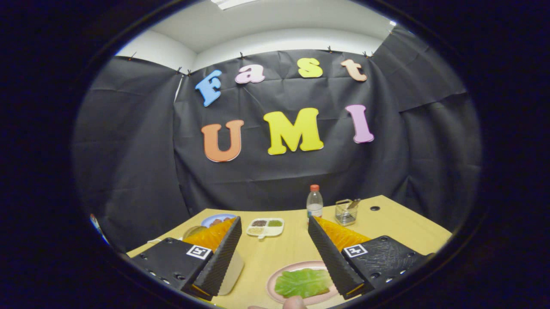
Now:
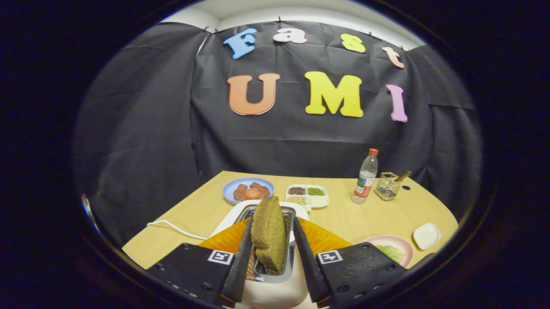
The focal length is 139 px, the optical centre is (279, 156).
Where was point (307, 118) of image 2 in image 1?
[270, 159]
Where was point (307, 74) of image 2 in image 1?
[265, 117]
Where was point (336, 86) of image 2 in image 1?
[293, 123]
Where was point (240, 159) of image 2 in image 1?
[219, 199]
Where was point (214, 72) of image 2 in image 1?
[190, 121]
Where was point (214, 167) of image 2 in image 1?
[200, 205]
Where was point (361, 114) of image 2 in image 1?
[321, 146]
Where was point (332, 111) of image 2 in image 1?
[292, 149]
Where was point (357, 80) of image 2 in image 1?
[314, 111]
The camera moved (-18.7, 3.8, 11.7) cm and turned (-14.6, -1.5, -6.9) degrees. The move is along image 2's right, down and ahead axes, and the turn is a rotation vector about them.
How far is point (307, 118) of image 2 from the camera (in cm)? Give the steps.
In image 1: (270, 159)
Lens distortion: too large to triangulate
Depth ≈ 75.6 cm
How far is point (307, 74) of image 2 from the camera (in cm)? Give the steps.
In image 1: (265, 117)
Lens distortion: too large to triangulate
Depth ≈ 68.1 cm
